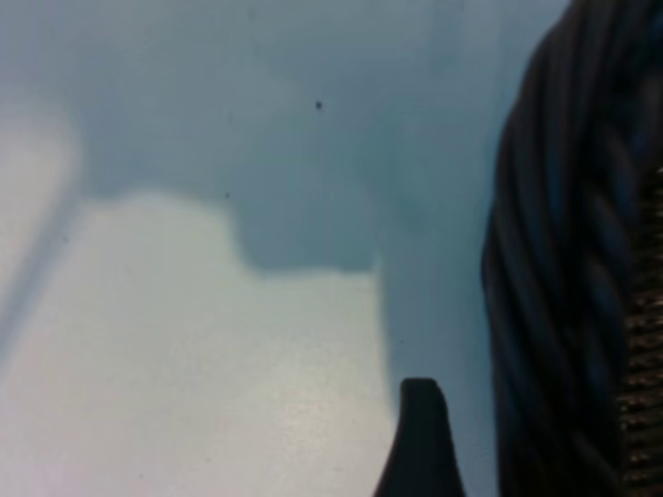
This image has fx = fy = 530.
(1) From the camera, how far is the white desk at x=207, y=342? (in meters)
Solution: The white desk at x=207, y=342 lies at roughly 0.158 metres from the camera.
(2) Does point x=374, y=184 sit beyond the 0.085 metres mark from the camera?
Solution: Yes.
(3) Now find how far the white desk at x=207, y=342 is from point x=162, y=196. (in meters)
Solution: Taking depth into account, point x=162, y=196 and the white desk at x=207, y=342 are 0.045 metres apart.
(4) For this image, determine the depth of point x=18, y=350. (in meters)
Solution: Looking through the camera, point x=18, y=350 is about 0.154 metres away.
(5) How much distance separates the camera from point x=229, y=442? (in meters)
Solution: The distance between the camera and point x=229, y=442 comes out to 0.165 metres.
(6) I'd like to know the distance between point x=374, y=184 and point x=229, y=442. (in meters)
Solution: A straight line from point x=374, y=184 to point x=229, y=442 would be 0.090 metres long.
